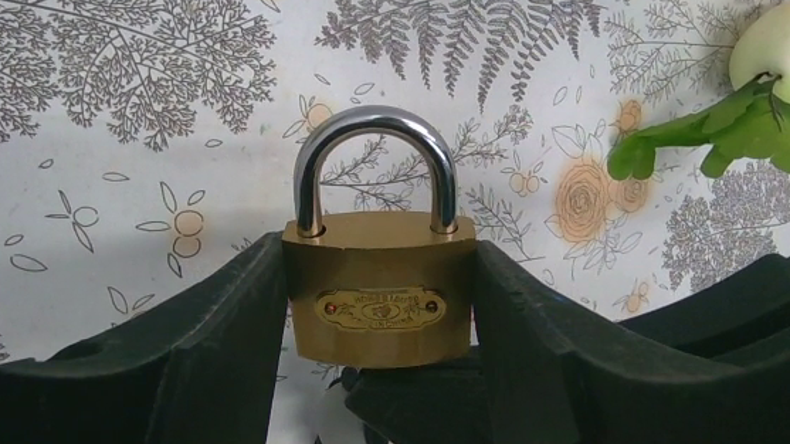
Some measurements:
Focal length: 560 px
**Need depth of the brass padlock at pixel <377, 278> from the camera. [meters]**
0.131

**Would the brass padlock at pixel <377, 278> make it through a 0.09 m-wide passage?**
Yes.

